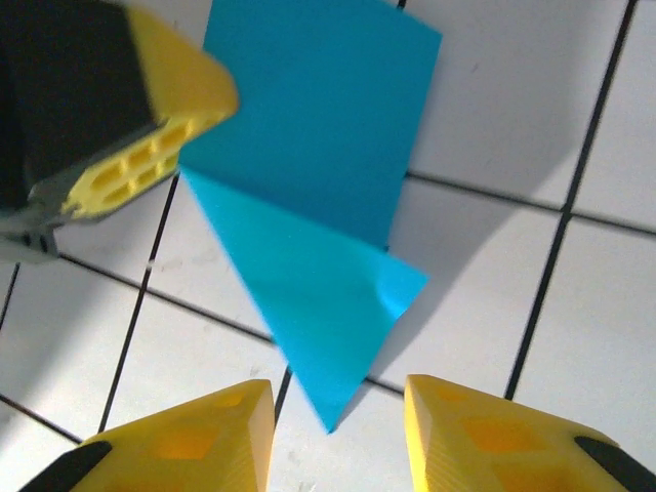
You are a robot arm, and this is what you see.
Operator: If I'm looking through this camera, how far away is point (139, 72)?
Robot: 0.109 m
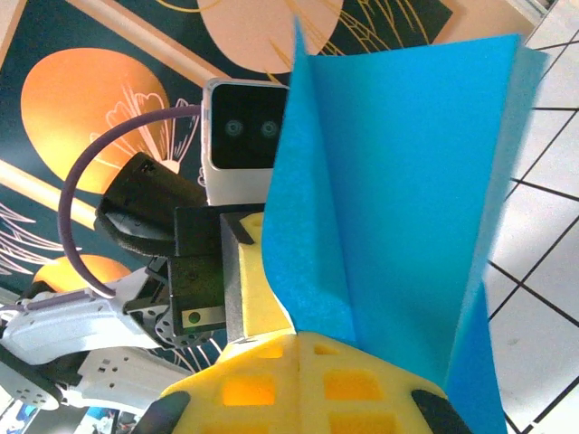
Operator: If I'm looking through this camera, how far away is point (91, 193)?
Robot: 0.668 m
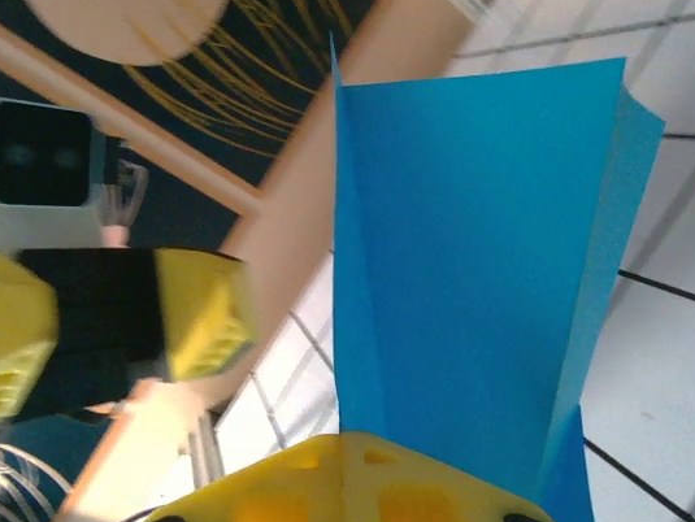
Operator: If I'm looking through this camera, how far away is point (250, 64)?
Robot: 0.665 m
